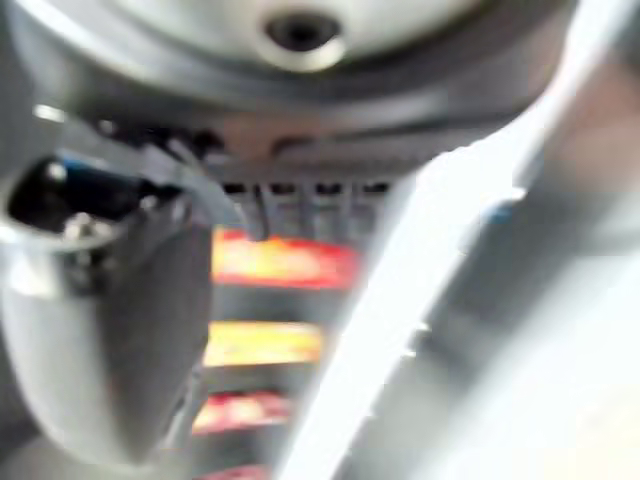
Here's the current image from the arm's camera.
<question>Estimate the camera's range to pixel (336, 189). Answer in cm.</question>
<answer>Around 7.1 cm.</answer>
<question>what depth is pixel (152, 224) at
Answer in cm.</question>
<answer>Somewhere near 6.7 cm.</answer>
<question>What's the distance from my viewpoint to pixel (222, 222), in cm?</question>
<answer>8.2 cm or so.</answer>
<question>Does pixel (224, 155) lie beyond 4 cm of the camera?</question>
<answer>Yes</answer>
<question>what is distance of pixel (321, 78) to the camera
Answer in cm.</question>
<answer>Pixel (321, 78) sits about 4.9 cm away.</answer>
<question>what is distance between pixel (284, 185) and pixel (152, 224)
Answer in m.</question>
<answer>Around 0.030 m, point to point.</answer>
